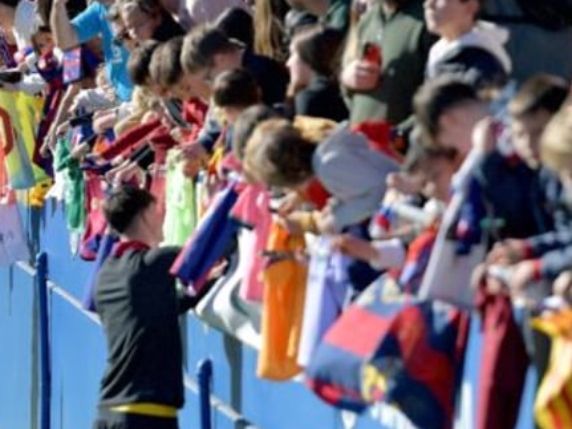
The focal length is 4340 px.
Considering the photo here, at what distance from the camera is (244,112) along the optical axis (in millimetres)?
14989

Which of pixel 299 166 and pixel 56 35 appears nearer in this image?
pixel 299 166

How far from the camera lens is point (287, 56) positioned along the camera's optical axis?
1660 centimetres

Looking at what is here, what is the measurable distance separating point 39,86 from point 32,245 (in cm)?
149

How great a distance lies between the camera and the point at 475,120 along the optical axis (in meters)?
12.6

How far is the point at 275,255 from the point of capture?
14.9 meters

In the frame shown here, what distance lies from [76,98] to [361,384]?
856cm

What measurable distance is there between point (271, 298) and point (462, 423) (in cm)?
221

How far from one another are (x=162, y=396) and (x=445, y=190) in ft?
14.9

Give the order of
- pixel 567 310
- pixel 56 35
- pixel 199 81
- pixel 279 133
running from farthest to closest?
1. pixel 56 35
2. pixel 199 81
3. pixel 279 133
4. pixel 567 310

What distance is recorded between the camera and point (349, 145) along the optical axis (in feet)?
45.9

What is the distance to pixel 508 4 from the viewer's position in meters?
14.5

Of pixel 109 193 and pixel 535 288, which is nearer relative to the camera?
pixel 535 288

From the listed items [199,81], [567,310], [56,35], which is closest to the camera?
[567,310]

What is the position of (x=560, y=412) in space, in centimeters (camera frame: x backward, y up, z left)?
(-1117, -51, -71)

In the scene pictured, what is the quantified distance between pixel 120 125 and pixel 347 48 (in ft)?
12.2

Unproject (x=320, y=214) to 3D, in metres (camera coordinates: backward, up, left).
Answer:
(-14.26, 0.00, -0.11)

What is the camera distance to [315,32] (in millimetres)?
15206

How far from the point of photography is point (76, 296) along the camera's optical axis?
2181 centimetres

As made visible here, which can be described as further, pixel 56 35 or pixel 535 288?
pixel 56 35

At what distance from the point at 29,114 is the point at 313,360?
9.55 m

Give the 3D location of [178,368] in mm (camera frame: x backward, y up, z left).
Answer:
(-17315, -614, 429)

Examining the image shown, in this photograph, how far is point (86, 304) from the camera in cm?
1835
